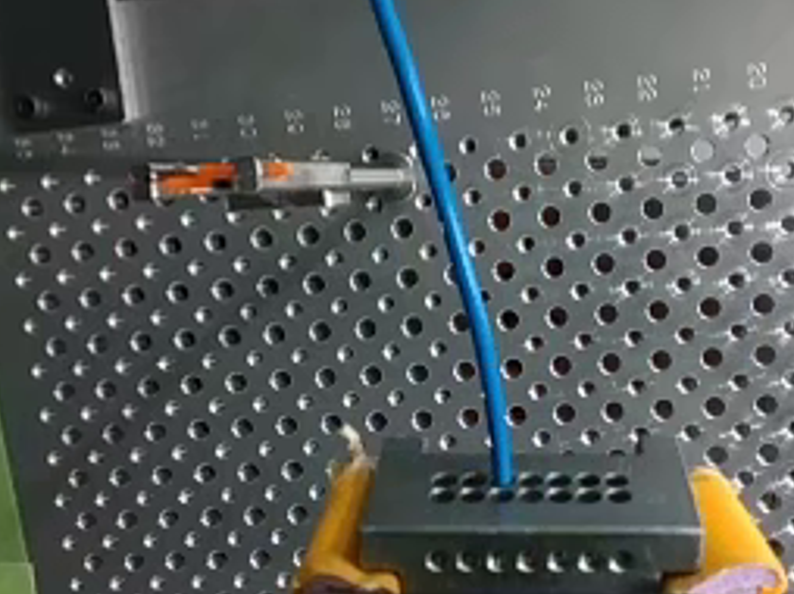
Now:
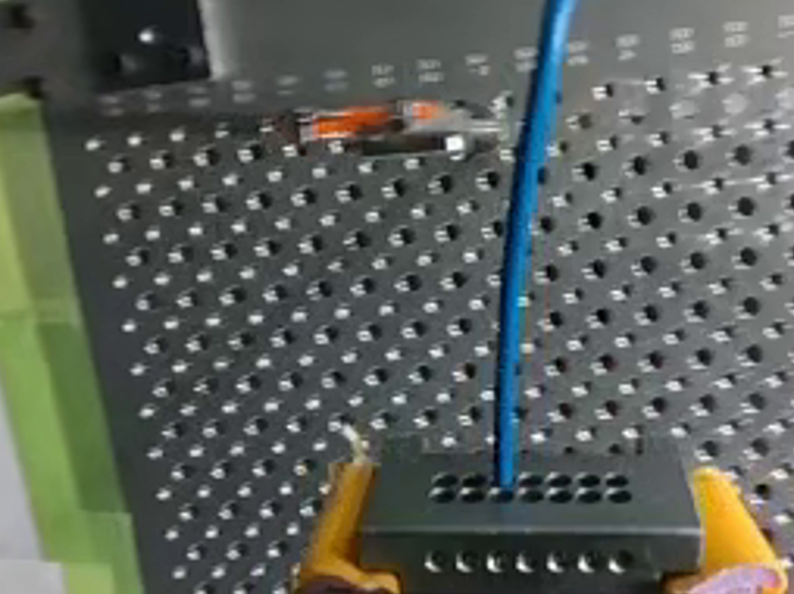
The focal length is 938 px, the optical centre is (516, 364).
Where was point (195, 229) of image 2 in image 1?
[106, 273]
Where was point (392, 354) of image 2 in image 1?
[302, 403]
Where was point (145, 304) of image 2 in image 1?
[54, 349]
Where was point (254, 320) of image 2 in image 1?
[162, 366]
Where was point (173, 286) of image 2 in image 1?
[82, 330]
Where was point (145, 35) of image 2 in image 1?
[58, 77]
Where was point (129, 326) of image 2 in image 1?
[37, 371]
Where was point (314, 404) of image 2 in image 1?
[220, 454]
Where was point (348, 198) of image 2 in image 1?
[259, 244]
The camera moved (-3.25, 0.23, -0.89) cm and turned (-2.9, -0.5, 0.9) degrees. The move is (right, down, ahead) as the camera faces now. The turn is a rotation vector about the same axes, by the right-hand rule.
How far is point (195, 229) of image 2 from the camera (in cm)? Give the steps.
Same point in image 1: (106, 273)
Lens distortion: small
With the camera's turn undone = (106, 273) rotated by (2.9, 0.5, -0.9) degrees = (112, 232)
Disparity in x = 112 − 195 = -83 px
Pixels from centre = 112 − 516 = -404 px
Depth = (focal length × move right − pixels from centre × move ahead) / disparity = (938 × (-3.25) − (-404) × (-0.89)) / (-83) = (-3048.5 − 359.56) / (-83) = -3408.06 / (-83) = 41.1 cm
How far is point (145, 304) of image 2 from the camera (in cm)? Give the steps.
Same point in image 1: (54, 349)
Lens distortion: small
With the camera's turn undone = (54, 349) rotated by (2.9, 0.5, -0.9) degrees = (63, 309)
Disparity in x = 63 − 145 = -82 px
Pixels from centre = 63 − 516 = -453 px
Depth = (focal length × move right − pixels from centre × move ahead) / disparity = (938 × (-3.25) − (-453) × (-0.89)) / (-82) = (-3048.5 − 403.17) / (-82) = -3451.67 / (-82) = 42.1 cm
